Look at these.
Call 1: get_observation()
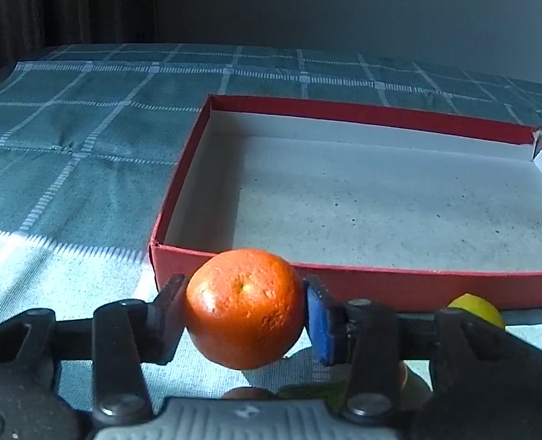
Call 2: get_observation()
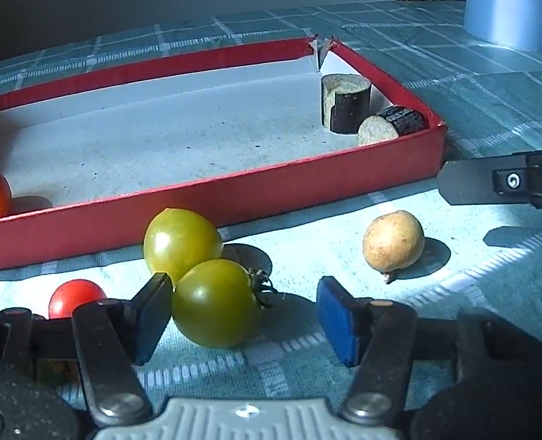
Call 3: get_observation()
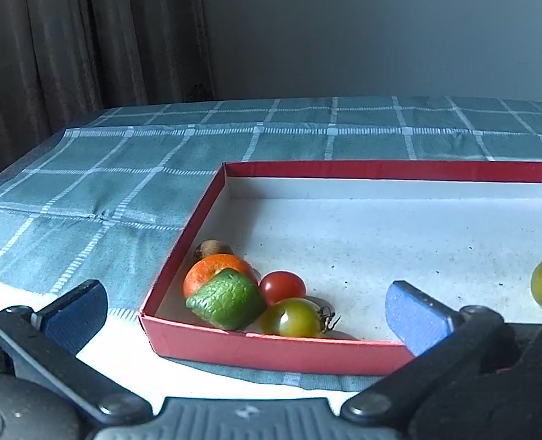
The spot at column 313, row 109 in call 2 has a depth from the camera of 12.6 in.
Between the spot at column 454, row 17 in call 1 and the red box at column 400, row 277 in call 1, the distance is 42.3 in.
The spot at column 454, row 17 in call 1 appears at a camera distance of 38.6 in.
